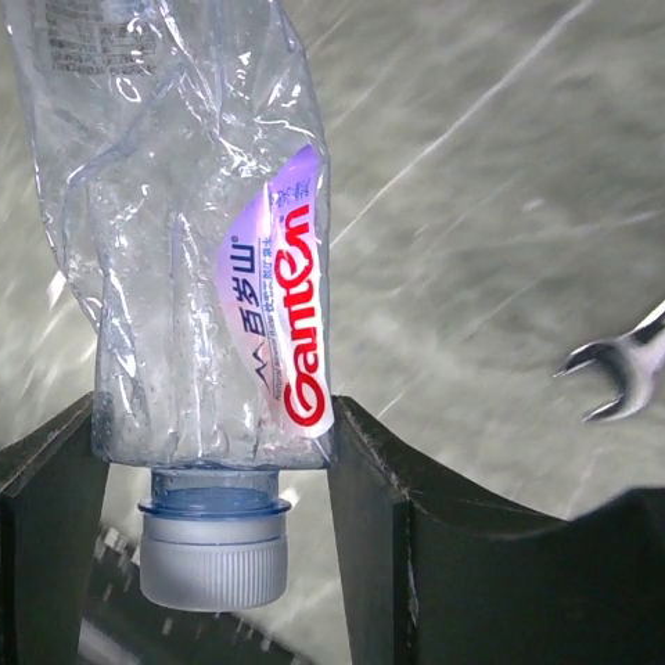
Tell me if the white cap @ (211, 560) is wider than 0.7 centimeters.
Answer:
yes
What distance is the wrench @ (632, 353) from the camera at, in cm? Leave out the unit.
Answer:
24.6
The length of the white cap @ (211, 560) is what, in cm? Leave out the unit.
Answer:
3.0
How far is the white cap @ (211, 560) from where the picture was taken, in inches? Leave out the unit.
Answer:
4.5
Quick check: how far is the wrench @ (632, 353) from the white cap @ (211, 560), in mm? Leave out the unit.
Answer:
215
